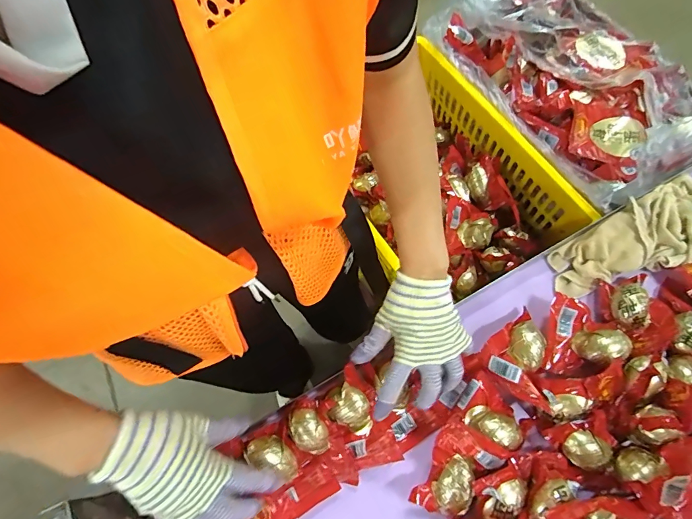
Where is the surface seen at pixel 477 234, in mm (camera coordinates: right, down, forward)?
(217, -41, 619)

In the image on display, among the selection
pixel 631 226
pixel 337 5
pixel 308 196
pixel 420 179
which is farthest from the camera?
pixel 631 226

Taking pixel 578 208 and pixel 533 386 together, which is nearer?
pixel 533 386

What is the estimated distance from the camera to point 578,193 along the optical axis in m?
0.555

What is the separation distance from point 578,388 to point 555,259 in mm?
177

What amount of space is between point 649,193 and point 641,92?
0.196 metres

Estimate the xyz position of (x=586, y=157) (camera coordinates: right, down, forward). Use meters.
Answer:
(0.375, -0.158, 0.569)

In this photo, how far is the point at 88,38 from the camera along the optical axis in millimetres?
160

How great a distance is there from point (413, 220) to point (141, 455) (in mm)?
320

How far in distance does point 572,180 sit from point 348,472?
1.681ft

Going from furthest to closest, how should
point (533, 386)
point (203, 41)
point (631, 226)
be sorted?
point (631, 226), point (533, 386), point (203, 41)

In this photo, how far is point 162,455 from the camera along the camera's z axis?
0.362 meters

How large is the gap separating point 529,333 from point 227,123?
0.405 metres

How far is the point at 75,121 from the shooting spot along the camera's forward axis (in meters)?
0.175

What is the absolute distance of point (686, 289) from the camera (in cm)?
46.4

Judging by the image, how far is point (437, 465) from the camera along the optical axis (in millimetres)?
419

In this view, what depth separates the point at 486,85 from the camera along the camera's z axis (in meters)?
0.626

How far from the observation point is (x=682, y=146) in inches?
20.01

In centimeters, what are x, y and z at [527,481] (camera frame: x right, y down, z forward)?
(20.4, 24.7, 41.5)

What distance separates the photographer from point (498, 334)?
1.519 feet

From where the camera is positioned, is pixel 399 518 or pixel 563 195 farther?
pixel 563 195

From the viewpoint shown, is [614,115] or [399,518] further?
[614,115]

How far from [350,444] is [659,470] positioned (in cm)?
32.2
